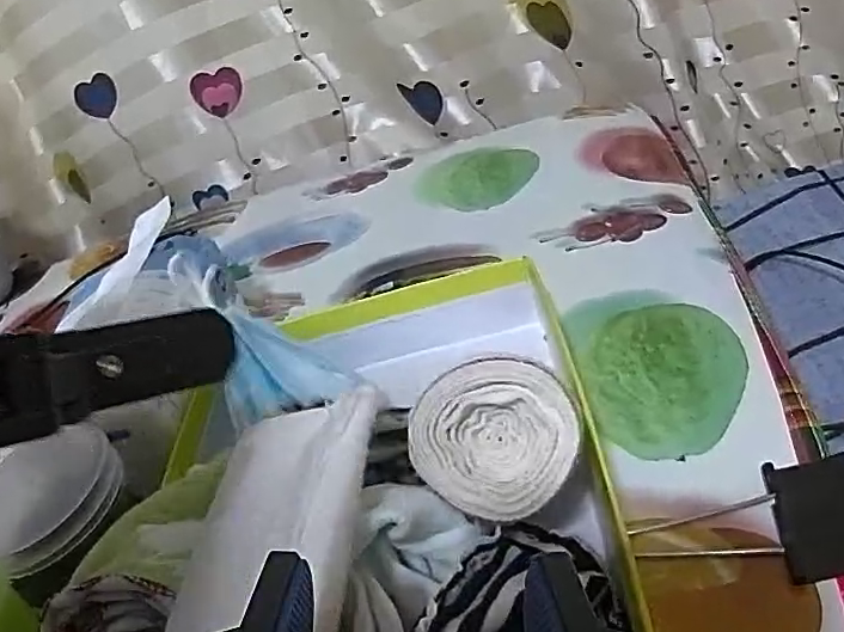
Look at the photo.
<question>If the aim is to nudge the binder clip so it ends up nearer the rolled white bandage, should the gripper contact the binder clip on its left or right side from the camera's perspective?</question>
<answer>Right.</answer>
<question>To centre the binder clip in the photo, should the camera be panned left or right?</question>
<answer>Right.</answer>
